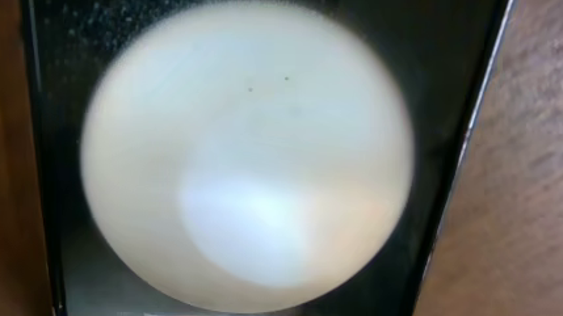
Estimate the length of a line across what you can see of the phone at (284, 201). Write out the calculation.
Physical size ≈ 7.0 cm
Endpoints: (42, 201), (446, 201)
Size in the image = 446 - 42 = 404 px
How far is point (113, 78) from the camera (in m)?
0.061
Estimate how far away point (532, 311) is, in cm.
10.1
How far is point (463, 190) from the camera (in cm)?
8.7
